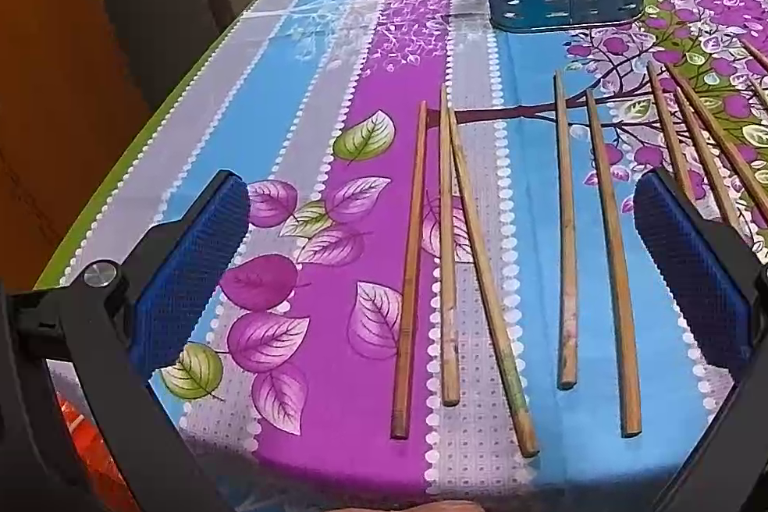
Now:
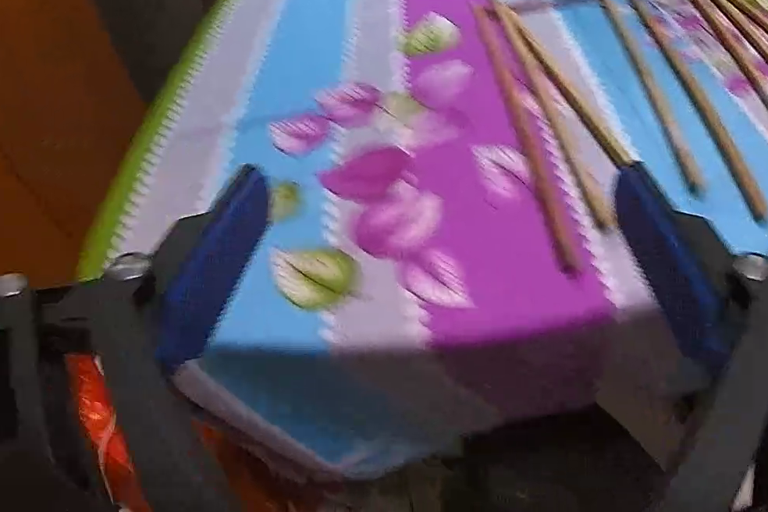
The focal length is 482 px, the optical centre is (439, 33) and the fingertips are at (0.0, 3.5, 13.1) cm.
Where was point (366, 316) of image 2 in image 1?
[215, 415]
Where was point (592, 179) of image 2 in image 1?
[454, 348]
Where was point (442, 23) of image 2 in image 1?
[383, 123]
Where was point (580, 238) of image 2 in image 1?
[423, 407]
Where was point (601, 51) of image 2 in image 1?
[532, 184]
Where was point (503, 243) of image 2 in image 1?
[348, 388]
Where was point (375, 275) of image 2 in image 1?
[232, 381]
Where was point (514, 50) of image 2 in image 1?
[439, 170]
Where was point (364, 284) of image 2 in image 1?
[222, 387]
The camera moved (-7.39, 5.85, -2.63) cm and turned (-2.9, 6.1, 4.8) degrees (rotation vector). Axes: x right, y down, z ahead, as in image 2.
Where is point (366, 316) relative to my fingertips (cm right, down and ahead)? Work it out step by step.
Match in image 1: (215, 415)
Lens distortion: too large to triangulate
Estimated depth: about 17.4 cm
Right of the camera: about -3.0 cm
Down from the camera: about 11.8 cm
Offset = (right, down, depth) - fingertips = (-3.0, 11.8, 17.4) - (0.0, 3.5, 13.1) = (-3.0, 8.3, 4.3) cm
Would closing now pinch that exact spot? no
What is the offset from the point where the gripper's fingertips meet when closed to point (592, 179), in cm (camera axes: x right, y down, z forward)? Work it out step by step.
Match in image 1: (454, 348)
Lens distortion: significant, but it mostly cancels in the depth
With the camera's turn undone = (454, 348) rotated by (2.9, -6.1, -4.8) degrees = (428, 314)
Parallax in x = 428 - 592 = -164 px
Pixels from centre = 428 - 439 = -11 px
Depth = (focal length * move right - pixels from centre * move ahead) / parallax = (482 * (-7.39) - (-11) * (-2.63)) / (-164) = (-3561.98 - 28.93) / (-164) = -3590.91 / (-164) = 21.9 cm
Right of the camera: about 7.5 cm
Down from the camera: about 7.2 cm
Offset = (right, down, depth) - fingertips = (7.5, 7.2, 21.9) - (0.0, 3.5, 13.1) = (7.5, 3.7, 8.8) cm
Would closing now pinch that exact spot? no
